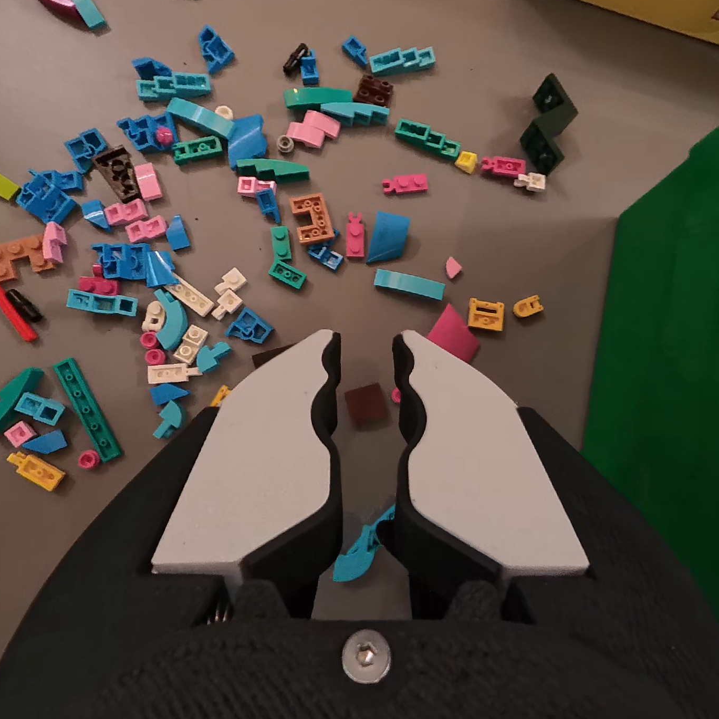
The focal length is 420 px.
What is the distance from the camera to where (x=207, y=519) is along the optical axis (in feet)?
0.232

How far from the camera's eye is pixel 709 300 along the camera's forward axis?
14.0 centimetres

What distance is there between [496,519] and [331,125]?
0.200 meters

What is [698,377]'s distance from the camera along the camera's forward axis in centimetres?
13.8

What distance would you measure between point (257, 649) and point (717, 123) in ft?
1.053

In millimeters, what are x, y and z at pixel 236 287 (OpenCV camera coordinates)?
(-57, -33, 196)

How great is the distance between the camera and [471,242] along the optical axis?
0.211 metres

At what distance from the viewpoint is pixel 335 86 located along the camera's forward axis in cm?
21.3

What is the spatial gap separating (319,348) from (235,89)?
0.547 ft

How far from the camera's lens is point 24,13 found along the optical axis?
8.04 inches

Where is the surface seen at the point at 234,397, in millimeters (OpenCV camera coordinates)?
(-29, 9, 98)

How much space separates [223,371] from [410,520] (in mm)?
145

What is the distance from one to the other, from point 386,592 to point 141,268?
7.28 inches

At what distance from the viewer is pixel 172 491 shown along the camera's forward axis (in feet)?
0.249

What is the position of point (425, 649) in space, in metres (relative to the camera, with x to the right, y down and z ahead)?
(0.008, 0.035, 0.050)

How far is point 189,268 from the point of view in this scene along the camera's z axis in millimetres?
199

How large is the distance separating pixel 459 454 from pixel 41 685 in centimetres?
6.9

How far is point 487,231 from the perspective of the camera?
0.213 metres
